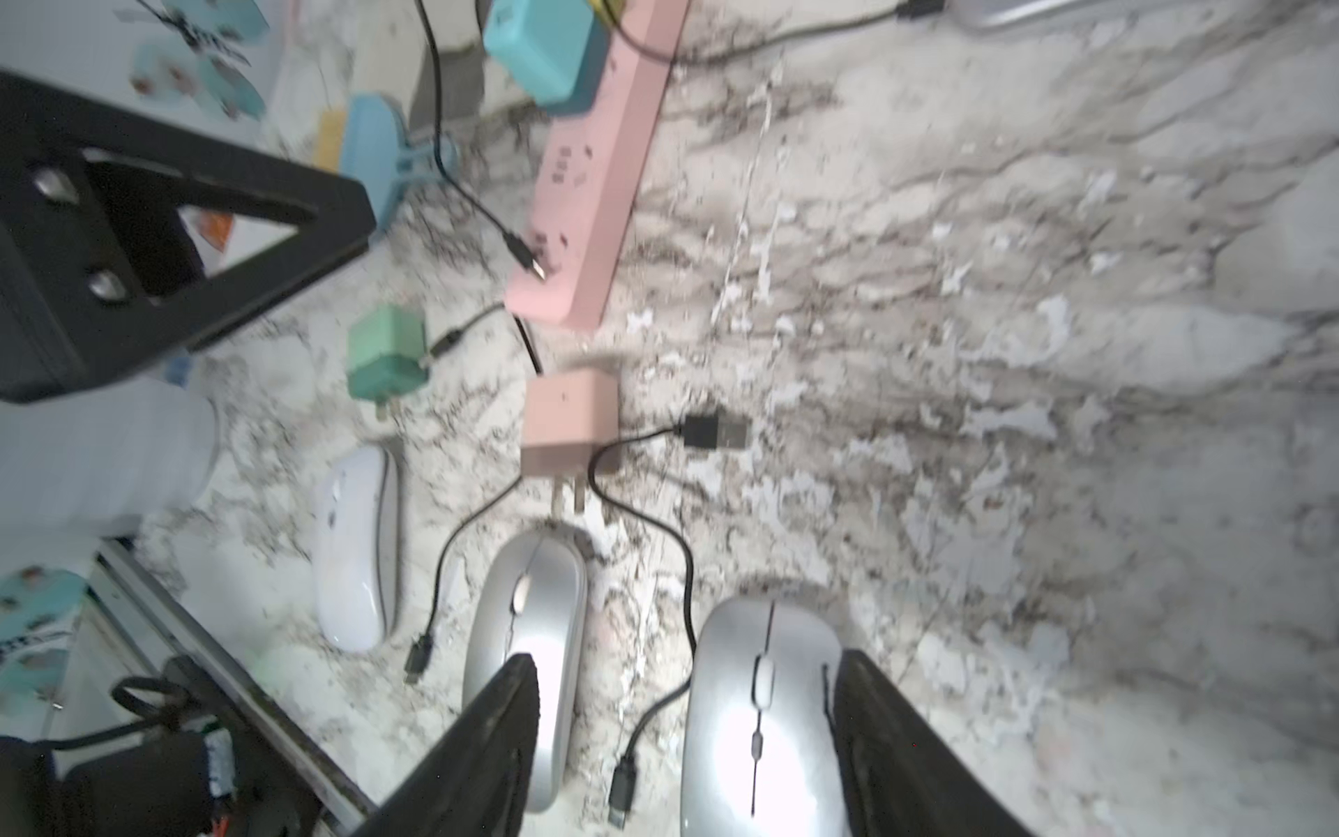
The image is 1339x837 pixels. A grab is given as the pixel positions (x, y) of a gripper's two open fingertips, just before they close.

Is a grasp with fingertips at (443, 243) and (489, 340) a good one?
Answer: No

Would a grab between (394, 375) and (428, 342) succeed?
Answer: No

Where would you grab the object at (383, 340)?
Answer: [[393, 420], [427, 306]]

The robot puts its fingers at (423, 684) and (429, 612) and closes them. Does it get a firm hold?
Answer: No

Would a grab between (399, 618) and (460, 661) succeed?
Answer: No

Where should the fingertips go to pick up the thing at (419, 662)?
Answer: [[407, 633], [446, 663]]

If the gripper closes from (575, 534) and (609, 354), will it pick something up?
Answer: Yes

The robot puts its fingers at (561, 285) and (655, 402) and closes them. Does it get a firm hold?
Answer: No

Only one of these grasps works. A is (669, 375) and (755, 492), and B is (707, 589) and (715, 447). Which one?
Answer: A

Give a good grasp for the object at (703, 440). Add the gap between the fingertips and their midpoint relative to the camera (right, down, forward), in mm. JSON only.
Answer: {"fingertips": [[701, 477], [704, 392]], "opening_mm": 35, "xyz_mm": [13, 8, 204]}

